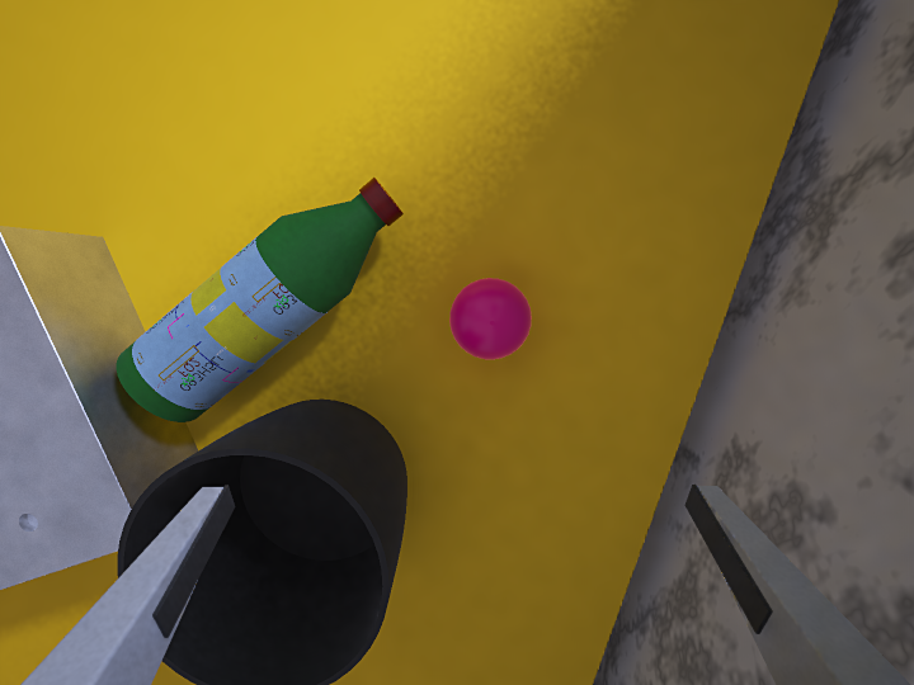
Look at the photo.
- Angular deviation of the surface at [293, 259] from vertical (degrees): 89
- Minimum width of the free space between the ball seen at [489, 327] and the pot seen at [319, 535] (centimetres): 9
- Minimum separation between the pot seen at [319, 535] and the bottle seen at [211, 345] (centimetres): 3
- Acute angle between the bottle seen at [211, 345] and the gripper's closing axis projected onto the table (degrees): 38
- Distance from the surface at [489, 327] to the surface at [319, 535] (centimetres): 22
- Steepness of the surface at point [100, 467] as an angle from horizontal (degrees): 0
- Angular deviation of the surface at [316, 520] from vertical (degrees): 90
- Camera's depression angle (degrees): 82
